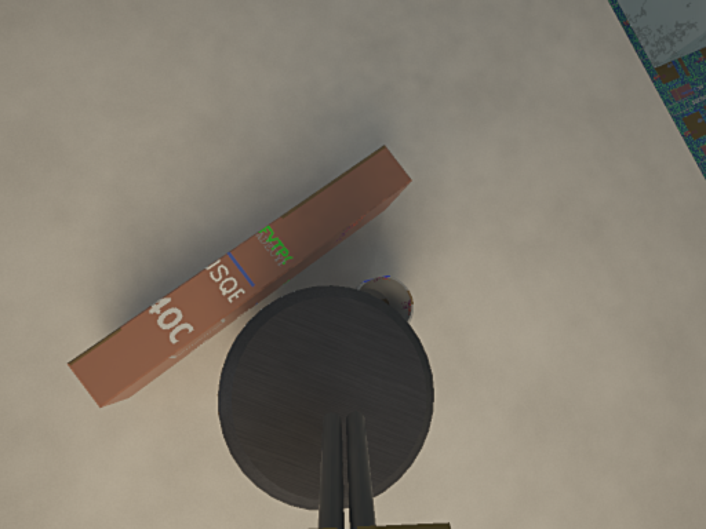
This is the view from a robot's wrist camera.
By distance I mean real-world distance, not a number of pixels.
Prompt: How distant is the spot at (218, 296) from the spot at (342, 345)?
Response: 0.084 m.

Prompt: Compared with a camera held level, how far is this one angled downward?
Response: 75°.

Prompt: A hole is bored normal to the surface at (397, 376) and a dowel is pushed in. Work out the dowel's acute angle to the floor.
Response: 90°.

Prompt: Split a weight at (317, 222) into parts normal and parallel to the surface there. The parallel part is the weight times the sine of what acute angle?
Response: 0°.

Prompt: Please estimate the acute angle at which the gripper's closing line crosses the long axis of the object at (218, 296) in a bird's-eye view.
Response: 36°.

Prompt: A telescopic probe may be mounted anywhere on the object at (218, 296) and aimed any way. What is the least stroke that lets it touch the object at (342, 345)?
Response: 0.010 m.

